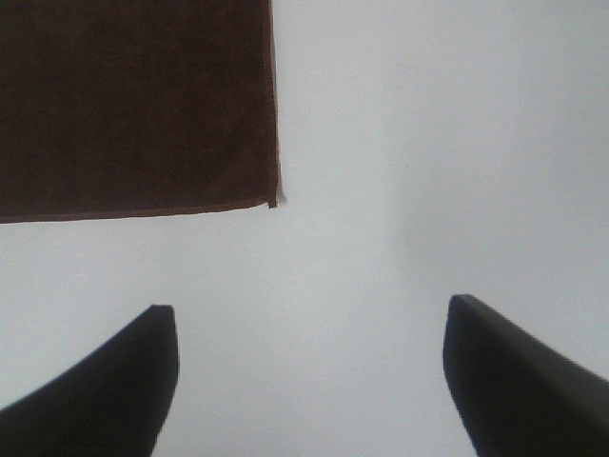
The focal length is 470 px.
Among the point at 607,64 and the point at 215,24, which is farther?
the point at 215,24

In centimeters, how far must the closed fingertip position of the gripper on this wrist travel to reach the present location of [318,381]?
18.3

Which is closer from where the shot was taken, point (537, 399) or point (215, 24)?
point (537, 399)

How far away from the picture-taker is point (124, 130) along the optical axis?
0.32 m

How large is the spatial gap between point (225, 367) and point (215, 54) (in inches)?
7.78

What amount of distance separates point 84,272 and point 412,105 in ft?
0.80

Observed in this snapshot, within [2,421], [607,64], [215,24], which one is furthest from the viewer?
[215,24]

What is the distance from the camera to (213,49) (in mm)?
302

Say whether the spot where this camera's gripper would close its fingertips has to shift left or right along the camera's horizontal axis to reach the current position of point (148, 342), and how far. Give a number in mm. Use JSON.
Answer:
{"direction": "left", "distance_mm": 33}

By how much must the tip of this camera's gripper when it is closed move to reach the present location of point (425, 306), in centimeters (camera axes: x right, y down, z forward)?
(6.9, 2.2, 15.2)

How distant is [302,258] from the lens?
291 mm

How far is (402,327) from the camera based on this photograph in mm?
276

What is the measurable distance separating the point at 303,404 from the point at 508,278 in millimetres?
142

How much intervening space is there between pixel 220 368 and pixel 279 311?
0.181ft

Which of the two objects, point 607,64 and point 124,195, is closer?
point 607,64

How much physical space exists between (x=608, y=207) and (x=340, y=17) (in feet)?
0.59

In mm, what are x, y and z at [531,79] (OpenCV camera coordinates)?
(122, -71, 259)

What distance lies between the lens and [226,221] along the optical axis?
0.992 feet

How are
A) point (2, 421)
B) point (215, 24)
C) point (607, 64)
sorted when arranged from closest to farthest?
1. point (2, 421)
2. point (607, 64)
3. point (215, 24)

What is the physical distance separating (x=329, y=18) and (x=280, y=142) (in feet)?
0.26

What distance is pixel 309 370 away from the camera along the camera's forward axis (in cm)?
29.0

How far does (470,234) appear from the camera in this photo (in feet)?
0.87

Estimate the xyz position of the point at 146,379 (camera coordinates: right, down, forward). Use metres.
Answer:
(-0.033, 0.034, 0.099)

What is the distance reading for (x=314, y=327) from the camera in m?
0.29

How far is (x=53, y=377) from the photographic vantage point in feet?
1.10

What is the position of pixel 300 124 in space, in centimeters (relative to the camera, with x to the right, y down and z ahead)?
(-0.3, -5.4, 29.0)

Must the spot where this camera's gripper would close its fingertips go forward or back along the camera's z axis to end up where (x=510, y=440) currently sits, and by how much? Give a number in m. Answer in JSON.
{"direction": "back", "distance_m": 0.032}
